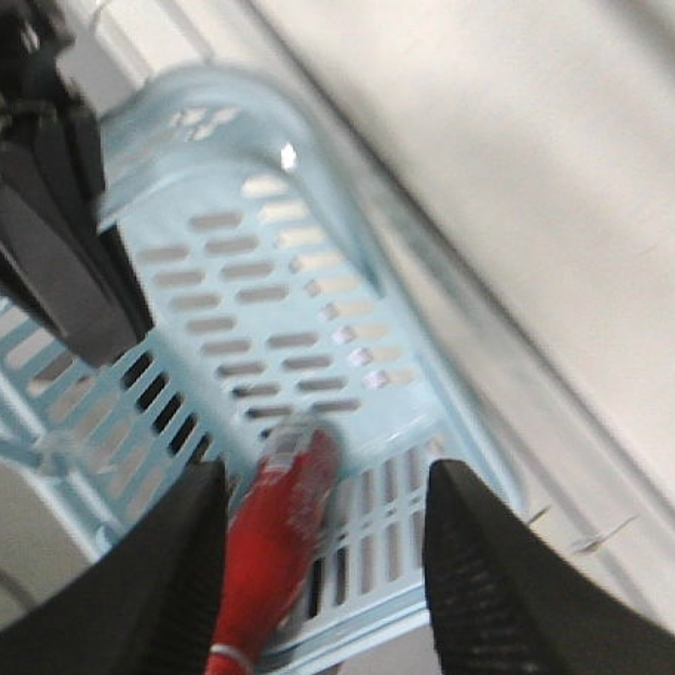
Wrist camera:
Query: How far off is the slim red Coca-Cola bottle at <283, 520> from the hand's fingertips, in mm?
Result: 287 millimetres
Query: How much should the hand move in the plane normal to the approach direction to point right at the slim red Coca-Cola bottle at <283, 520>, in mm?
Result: left 19 millimetres, then down 167 millimetres
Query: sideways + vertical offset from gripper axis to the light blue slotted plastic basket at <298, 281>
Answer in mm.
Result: left 12 millimetres, then down 62 millimetres
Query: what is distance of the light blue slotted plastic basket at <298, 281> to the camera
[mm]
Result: 450 millimetres
